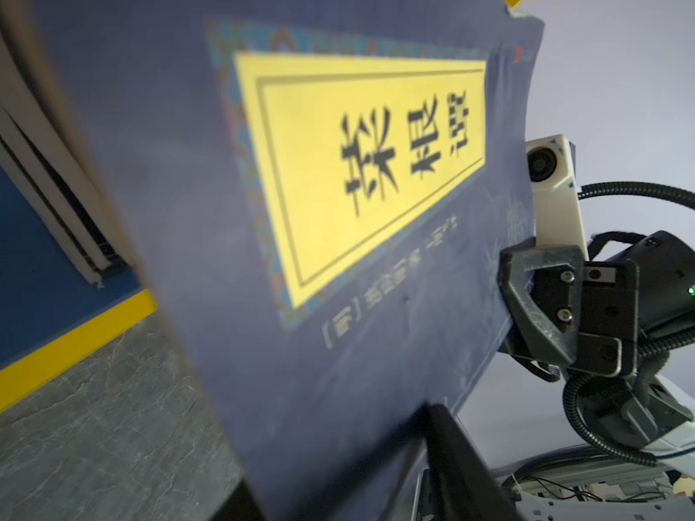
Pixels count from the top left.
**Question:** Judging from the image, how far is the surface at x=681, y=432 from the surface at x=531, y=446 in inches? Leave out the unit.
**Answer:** 21.7

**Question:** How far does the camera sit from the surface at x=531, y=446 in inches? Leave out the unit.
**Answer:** 26.7

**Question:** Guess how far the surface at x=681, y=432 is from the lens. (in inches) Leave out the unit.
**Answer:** 9.1

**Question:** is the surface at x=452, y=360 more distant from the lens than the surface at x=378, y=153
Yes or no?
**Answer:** yes

